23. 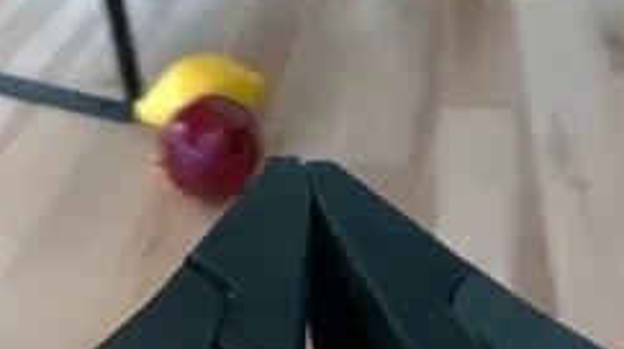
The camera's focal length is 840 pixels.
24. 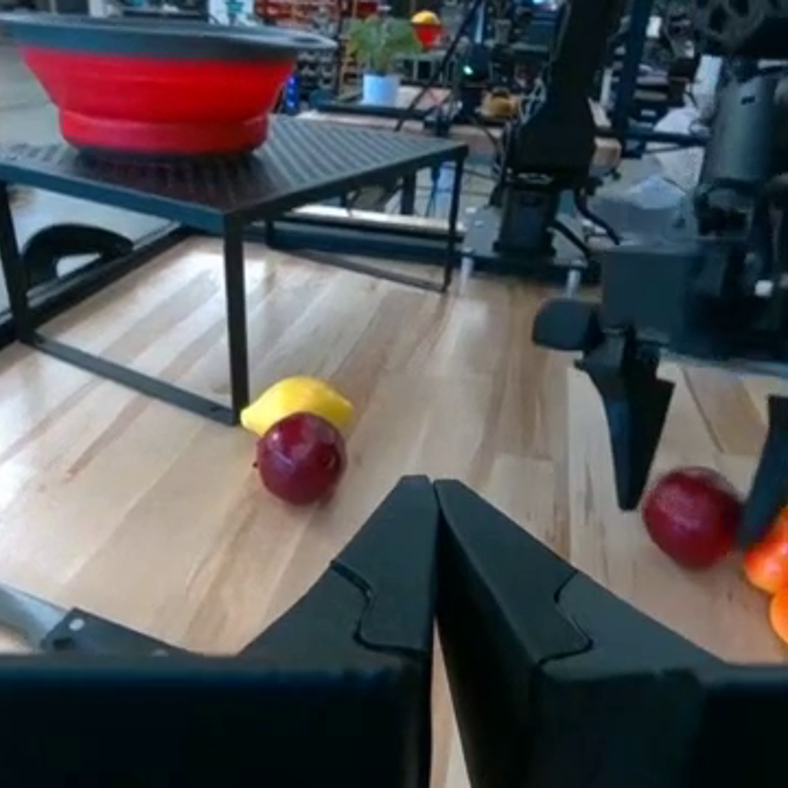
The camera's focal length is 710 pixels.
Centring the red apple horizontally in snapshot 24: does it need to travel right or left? Left.
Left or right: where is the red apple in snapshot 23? Left.
